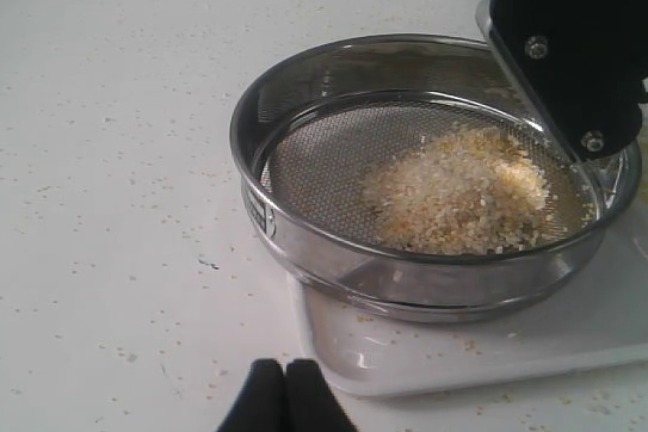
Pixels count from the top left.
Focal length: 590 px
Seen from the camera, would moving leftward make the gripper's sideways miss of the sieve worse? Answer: yes
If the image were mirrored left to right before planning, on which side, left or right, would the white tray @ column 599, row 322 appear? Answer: left
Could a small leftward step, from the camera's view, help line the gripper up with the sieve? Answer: no
